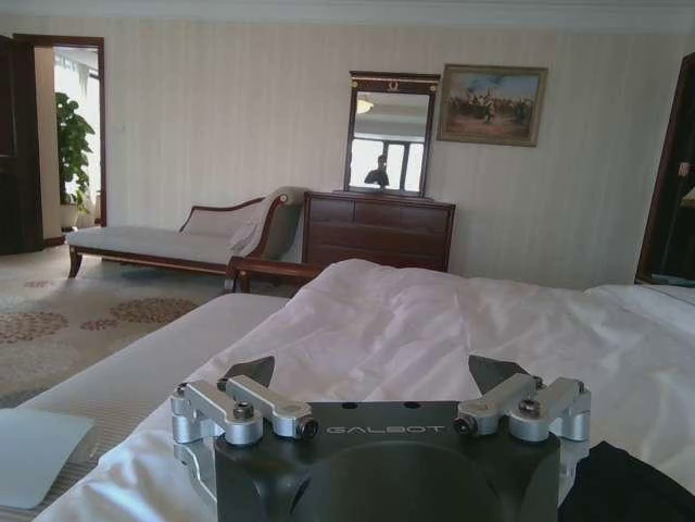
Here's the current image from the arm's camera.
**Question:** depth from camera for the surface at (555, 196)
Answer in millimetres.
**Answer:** 3450 millimetres

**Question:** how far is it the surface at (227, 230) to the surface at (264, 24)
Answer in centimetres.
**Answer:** 175.4 centimetres

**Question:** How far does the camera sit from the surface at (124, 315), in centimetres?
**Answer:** 268.3 centimetres

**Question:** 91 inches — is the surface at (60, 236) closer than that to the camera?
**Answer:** no

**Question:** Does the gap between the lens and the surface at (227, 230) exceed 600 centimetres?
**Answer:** no

